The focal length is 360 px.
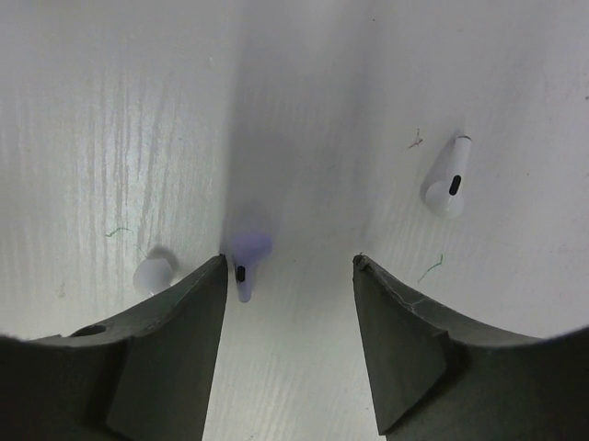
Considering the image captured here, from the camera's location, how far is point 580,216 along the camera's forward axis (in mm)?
161

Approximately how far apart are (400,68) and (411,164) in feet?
0.122

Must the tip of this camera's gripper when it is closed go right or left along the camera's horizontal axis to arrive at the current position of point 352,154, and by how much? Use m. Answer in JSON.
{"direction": "right", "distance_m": 0.024}

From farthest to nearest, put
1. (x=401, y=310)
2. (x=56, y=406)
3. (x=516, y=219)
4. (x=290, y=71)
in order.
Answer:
(x=516, y=219) > (x=290, y=71) > (x=401, y=310) > (x=56, y=406)

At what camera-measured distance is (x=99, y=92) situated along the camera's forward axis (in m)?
0.125

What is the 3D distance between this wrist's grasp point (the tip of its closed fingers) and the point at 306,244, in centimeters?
1.0

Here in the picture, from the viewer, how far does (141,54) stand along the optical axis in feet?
0.401

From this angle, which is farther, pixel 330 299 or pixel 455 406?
pixel 330 299

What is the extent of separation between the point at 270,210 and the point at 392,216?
0.052 metres

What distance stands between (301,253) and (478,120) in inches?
3.50

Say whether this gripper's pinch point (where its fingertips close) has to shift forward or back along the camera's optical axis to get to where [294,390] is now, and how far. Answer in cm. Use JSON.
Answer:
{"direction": "forward", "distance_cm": 3.0}

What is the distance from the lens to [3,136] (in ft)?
0.415

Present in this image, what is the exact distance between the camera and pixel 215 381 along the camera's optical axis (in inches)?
6.78

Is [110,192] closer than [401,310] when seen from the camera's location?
No

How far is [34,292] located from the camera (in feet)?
0.485

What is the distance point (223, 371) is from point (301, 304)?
5.1cm

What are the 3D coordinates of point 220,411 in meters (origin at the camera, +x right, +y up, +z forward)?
(-0.037, -0.095, 0.179)

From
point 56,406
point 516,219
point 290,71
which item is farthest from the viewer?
point 516,219

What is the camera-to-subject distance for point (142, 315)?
0.277 ft

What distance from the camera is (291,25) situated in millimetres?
124

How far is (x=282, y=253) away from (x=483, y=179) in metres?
0.090

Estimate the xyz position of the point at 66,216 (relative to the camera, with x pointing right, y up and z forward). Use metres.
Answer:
(-0.089, 0.002, 0.138)

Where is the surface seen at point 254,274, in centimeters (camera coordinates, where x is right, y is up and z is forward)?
(-1.7, -2.3, 15.4)

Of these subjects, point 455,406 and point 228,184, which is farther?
point 228,184

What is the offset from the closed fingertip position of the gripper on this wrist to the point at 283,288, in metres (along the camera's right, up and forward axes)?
(-0.003, -0.013, 0.009)

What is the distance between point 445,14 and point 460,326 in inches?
4.37

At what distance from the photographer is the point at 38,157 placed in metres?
0.130
